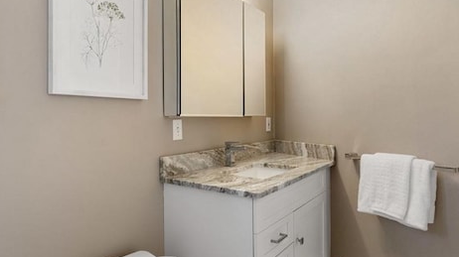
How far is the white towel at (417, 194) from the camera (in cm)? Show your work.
Edges: (429, 160), (415, 228)
Physical size ≈ 35.2 cm
Apparent size = sqrt((429 - 415)^2 + (228 - 160)^2) = 69 px
Focal length ≈ 300 px
Distance from the camera = focal length * physical size / apparent size = 300 * 35.2 / 69 = 153.0 cm
